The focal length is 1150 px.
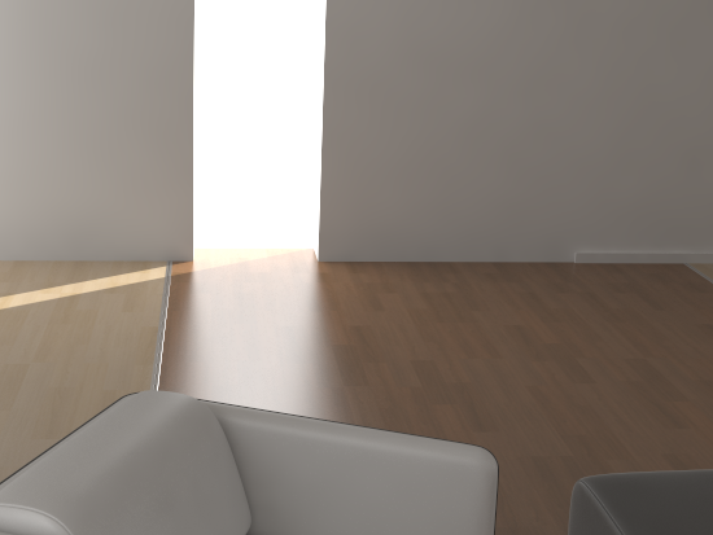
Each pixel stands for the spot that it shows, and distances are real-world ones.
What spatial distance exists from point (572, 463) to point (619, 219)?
9.46 ft

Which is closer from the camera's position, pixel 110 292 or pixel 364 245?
pixel 110 292

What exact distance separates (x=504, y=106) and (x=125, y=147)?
2.11 meters

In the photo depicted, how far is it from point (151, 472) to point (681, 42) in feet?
16.2

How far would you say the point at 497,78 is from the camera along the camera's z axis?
635 cm

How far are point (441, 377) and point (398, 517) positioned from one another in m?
2.21

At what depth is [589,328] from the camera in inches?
218

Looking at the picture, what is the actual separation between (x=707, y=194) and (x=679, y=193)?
17cm

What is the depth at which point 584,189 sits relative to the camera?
21.6ft

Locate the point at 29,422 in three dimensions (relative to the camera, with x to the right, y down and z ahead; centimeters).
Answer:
(-120, 57, 423)

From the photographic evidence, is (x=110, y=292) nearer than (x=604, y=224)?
Yes

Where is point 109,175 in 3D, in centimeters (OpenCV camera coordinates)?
(-134, -50, 624)

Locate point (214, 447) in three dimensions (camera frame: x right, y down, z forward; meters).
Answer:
(-0.32, 0.41, 2.63)

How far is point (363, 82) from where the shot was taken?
627 cm

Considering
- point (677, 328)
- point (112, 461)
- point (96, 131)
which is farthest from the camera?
point (96, 131)

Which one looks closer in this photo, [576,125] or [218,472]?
[218,472]

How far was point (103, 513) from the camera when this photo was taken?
7.27ft

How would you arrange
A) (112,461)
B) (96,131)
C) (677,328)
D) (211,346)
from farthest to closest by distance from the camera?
1. (96,131)
2. (677,328)
3. (211,346)
4. (112,461)

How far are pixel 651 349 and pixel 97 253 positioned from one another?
3.01 metres

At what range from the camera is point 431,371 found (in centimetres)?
490

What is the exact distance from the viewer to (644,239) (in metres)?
6.73

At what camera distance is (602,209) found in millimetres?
6642

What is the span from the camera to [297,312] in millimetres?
5597
